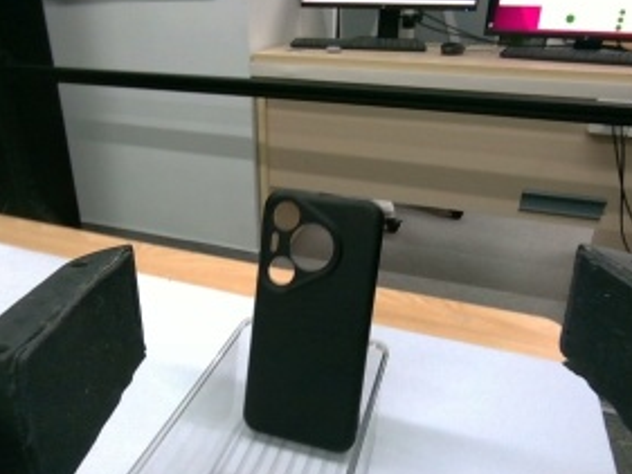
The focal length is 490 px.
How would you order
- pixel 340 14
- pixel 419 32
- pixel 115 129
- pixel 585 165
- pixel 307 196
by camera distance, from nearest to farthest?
pixel 307 196 < pixel 585 165 < pixel 115 129 < pixel 419 32 < pixel 340 14

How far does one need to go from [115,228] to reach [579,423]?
1834 mm

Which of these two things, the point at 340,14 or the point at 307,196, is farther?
the point at 340,14

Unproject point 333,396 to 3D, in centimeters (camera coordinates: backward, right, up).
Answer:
(-31.0, 1.1, -10.1)

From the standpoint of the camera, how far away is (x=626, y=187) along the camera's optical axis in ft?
4.17

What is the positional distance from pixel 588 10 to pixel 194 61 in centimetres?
117.1

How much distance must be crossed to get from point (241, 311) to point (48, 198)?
4.600ft

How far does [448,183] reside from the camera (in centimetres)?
143.4

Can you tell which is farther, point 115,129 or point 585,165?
point 115,129

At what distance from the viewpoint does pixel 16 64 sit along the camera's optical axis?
1396 mm

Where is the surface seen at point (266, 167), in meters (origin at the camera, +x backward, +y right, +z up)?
(-1.611, -0.164, 0.230)

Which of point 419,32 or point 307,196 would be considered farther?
point 419,32

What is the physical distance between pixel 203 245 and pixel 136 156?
0.40m

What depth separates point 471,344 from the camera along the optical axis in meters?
0.42

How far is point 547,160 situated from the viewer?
131.0 cm

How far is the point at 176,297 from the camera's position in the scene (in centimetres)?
48.4

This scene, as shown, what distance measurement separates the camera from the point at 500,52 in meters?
1.42

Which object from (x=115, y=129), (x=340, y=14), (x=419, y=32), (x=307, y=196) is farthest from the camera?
(x=340, y=14)

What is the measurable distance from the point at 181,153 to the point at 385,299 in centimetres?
130.1

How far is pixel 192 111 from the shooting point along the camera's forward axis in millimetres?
1575

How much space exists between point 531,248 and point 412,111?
36.16 inches

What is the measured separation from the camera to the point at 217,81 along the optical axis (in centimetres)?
117.4

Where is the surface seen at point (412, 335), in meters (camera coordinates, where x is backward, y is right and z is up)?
(-0.437, 0.086, -0.088)
